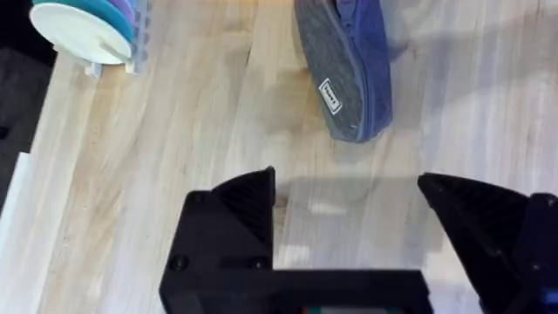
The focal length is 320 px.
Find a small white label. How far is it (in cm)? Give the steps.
Location: (334, 104)
Opposite edges: (323, 82), (338, 112)
Span in the image = sqrt((338 - 323)^2 + (112 - 82)^2) = 34 px
True span: about 3.7 cm
Distance from the camera = focal length * true span / span in the image = 320 * 3.7 / 34 = 34.8 cm
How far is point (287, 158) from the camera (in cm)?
39.9
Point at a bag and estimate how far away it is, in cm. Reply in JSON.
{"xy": [342, 31], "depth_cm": 30.9}
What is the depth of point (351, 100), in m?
0.324
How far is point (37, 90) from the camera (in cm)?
158.0
